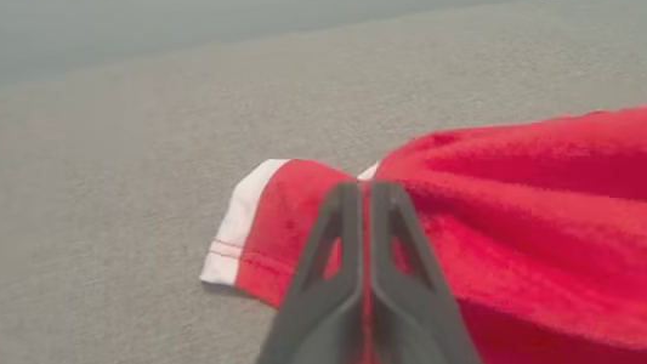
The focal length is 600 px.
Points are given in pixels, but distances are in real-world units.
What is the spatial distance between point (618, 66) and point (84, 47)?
601mm

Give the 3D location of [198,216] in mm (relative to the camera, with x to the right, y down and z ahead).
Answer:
(-60, 17, 300)

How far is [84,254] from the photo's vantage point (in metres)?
0.287

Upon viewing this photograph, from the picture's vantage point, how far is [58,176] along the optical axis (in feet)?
1.083

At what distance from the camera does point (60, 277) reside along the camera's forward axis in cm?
27.8

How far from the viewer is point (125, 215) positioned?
30.4 cm

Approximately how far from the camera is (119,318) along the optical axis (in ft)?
0.853

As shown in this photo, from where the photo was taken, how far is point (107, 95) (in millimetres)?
391

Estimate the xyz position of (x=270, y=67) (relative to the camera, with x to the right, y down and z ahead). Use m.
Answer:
(-0.036, -0.078, 0.407)

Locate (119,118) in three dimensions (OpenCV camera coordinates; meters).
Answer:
(-0.122, -0.039, 0.370)

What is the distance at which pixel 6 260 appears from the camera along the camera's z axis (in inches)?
11.33

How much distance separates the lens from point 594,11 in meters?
0.456

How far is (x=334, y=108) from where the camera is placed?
364 mm

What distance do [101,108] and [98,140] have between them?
0.034 metres

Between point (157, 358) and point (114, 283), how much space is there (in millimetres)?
46
